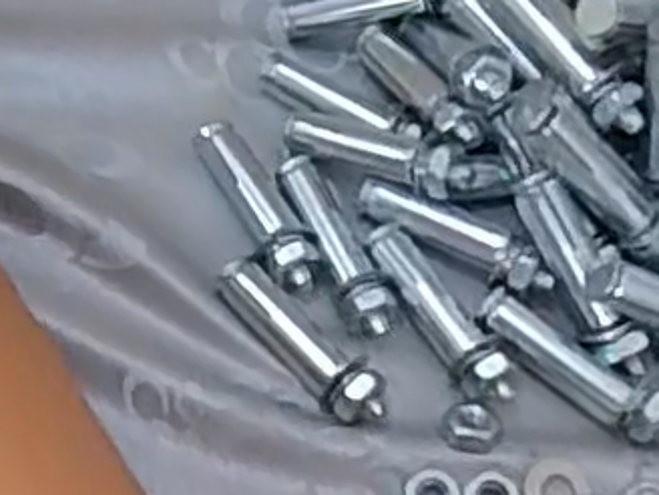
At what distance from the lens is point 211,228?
334mm

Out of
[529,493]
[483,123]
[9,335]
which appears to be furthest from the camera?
[483,123]

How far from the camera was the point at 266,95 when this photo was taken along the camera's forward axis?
358 mm

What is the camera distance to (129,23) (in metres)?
0.38

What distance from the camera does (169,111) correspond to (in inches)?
14.03

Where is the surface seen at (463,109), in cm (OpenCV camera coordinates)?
(3.4, -3.6, 33.6)

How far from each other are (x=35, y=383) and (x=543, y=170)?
0.14 meters

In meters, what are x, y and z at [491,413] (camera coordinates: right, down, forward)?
(0.039, 0.041, 0.313)

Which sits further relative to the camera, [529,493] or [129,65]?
[129,65]

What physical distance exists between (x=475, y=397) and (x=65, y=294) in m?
0.11

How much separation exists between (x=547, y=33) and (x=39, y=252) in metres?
0.14

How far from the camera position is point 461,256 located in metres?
0.33

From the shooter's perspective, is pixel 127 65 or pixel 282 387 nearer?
pixel 282 387

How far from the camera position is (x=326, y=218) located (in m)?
0.34

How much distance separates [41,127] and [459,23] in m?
0.12

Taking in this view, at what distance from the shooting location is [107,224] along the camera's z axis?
1.082ft

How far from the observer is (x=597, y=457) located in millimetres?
311

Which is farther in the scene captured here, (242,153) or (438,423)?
(242,153)

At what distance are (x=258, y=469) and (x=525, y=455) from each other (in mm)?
65

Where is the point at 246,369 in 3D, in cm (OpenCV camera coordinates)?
(-2.1, 3.1, 31.6)

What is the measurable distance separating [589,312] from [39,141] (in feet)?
0.51

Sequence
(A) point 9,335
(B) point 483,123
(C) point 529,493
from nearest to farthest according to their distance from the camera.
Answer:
(A) point 9,335 → (C) point 529,493 → (B) point 483,123

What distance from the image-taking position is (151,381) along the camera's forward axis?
31.1 cm
